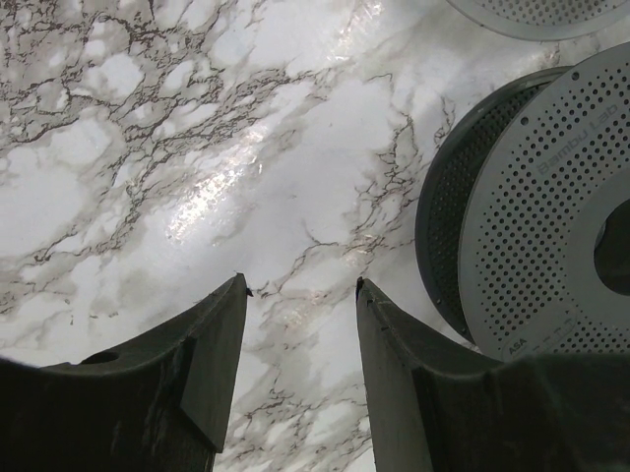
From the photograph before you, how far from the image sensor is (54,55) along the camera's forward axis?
209 millimetres

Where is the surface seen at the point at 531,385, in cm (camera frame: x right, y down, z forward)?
(2.0, 1.3, 3.5)

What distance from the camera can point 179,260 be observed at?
240mm

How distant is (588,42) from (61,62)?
31.0 centimetres

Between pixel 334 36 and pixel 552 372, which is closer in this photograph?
pixel 552 372

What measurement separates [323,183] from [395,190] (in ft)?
0.151

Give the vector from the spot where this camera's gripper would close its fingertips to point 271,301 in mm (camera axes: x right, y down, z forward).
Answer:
(-24, 21, 102)

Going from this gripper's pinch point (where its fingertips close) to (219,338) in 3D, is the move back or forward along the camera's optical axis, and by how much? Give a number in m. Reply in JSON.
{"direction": "back", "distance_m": 0.043}

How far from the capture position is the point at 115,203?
0.751ft

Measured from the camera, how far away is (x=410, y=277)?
257mm

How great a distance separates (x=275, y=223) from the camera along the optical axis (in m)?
0.241

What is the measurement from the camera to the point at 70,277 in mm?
236

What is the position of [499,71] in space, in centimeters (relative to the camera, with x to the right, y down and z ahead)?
(11.1, -10.4, 23.4)

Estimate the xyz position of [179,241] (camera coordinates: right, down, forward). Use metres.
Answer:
(-0.085, 0.000, 0.237)

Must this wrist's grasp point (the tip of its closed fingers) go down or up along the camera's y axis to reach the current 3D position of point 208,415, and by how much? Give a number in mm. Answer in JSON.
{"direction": "down", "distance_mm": 26}

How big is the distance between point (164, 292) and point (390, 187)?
15.7cm

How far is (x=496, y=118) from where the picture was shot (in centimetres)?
23.7

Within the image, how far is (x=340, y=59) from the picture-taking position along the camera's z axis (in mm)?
224

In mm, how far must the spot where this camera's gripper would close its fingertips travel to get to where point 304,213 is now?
99

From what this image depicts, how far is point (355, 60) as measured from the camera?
22.5cm

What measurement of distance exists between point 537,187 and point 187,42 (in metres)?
0.201

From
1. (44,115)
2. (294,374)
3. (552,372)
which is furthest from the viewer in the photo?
(294,374)

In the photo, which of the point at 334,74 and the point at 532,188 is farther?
the point at 334,74

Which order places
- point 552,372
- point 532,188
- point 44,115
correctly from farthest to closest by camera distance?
1. point 44,115
2. point 532,188
3. point 552,372

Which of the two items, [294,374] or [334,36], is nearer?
[334,36]

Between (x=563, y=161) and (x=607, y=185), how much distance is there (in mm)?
28

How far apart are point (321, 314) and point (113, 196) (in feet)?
0.485
